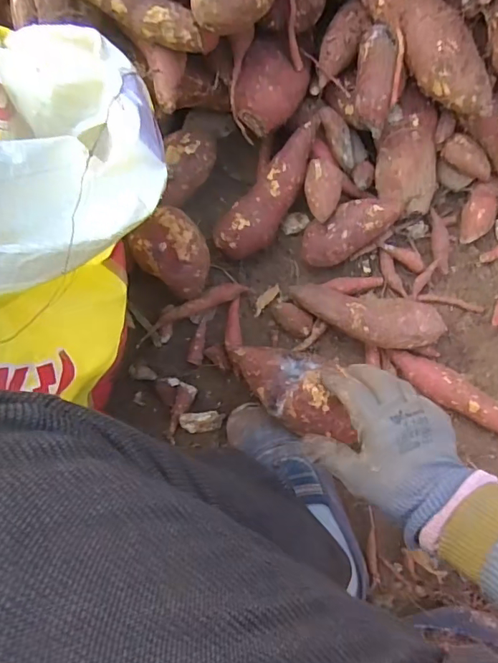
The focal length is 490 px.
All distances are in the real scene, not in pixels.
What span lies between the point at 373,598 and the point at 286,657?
1.237 feet

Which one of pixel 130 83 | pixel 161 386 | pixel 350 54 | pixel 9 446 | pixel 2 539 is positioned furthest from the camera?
pixel 161 386

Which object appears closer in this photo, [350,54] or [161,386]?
[350,54]

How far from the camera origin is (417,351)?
54.3cm

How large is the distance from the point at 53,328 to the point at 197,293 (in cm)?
21.9

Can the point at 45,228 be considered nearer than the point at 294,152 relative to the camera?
Yes

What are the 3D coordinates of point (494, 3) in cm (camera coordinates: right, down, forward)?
(21.6, -28.9, 43.0)

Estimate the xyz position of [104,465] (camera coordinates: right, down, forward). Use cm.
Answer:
(-5.3, 4.9, 17.8)

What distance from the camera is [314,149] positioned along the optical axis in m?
0.544

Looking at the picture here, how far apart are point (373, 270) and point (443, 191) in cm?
11.9

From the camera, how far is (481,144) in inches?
19.80

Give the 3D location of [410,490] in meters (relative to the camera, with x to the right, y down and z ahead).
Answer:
(0.119, 0.118, 0.355)

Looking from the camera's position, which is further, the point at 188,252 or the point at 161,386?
the point at 161,386

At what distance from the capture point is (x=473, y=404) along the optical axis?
51.3 centimetres

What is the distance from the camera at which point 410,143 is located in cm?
50.7

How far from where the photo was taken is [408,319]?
0.510 metres

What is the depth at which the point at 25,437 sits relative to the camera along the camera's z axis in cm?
17.1

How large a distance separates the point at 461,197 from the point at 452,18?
0.187m

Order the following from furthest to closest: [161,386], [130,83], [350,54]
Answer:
[161,386]
[350,54]
[130,83]

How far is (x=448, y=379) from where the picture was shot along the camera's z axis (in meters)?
0.517

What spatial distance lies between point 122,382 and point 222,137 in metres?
0.313

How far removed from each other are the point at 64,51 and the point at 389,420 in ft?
1.294

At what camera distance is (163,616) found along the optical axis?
15.2cm
